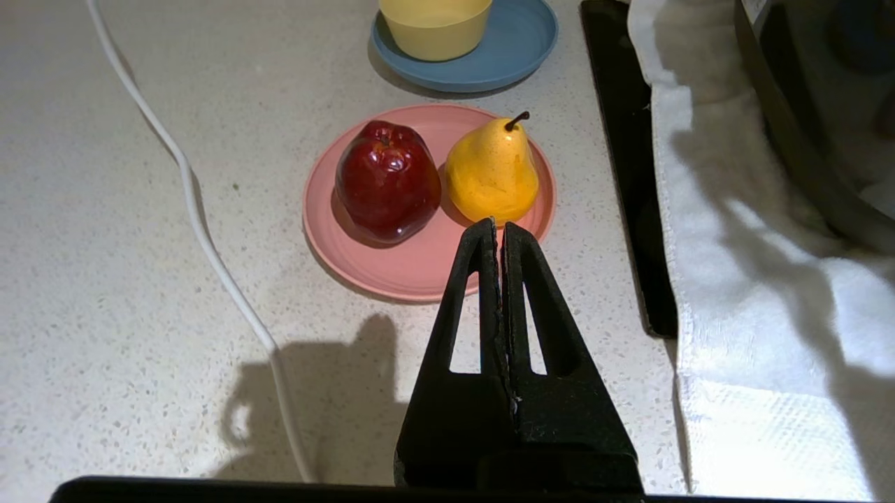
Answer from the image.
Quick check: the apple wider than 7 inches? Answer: no
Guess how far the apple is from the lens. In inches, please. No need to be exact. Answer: 12 inches
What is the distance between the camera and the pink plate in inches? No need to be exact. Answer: 14 inches
